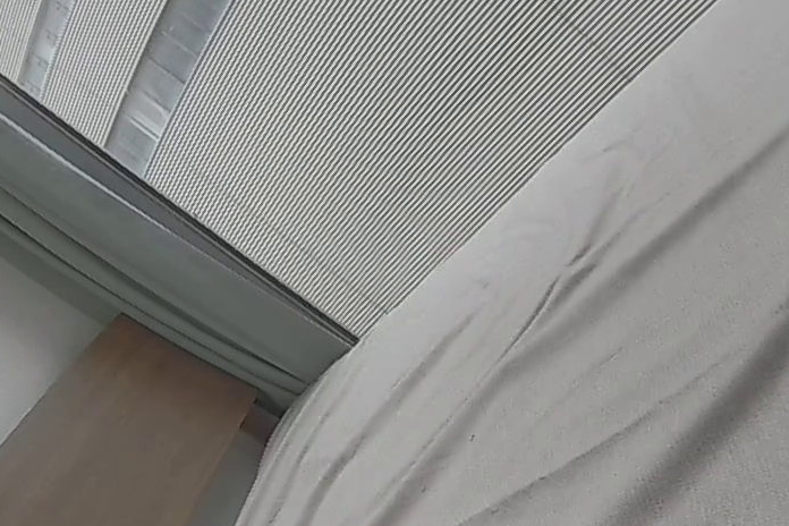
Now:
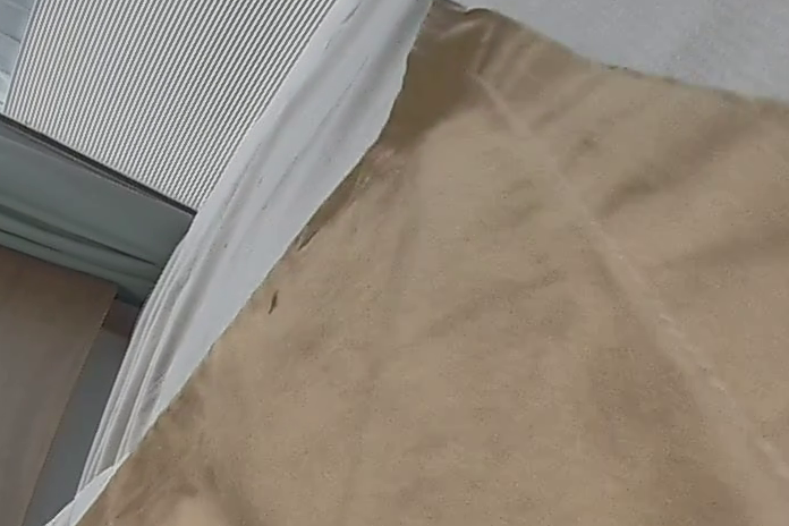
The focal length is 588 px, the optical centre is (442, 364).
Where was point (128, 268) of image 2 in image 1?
[273, 378]
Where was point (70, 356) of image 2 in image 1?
[204, 457]
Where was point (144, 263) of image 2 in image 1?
[289, 377]
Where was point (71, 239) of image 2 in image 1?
[223, 341]
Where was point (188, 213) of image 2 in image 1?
[343, 338]
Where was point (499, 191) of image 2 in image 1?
out of view
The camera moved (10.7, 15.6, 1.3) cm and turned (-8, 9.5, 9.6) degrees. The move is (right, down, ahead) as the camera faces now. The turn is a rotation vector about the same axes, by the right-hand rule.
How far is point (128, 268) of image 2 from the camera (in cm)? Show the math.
Same point in image 1: (273, 378)
Lens distortion: too large to triangulate
Depth by eye ≈ 124.9 cm
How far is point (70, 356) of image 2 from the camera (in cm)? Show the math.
Same point in image 1: (204, 457)
Lens distortion: too large to triangulate
Depth by eye ≈ 112.5 cm
